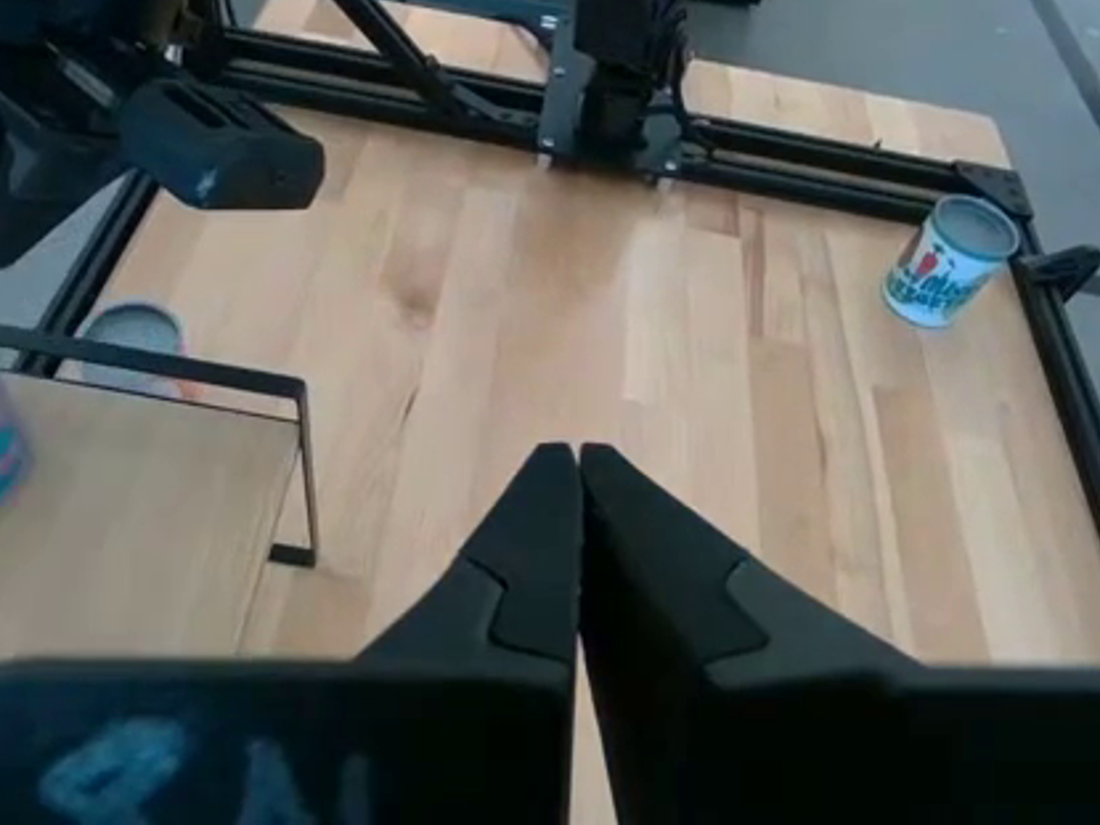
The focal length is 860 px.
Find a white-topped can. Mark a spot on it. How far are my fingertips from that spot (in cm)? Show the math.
Where the fingertips would meet: pixel (565, 489), depth: about 10.9 cm
White-topped can: pixel (966, 245), depth: about 63.0 cm
Forward = object depth - fingertip depth = 63.0 - 10.9 = 52.1 cm
Right of the fingertips: about 34.8 cm
Down from the fingertips: about -9.1 cm
Straight-line distance = sqrt(forward^2 + right^2 + down^2) = sqrt(52.1^2 + 34.8^2 + (-9.1)^2) = 63.3 cm
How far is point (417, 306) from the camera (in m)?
0.636
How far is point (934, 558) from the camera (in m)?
0.555
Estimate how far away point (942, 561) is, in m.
0.555
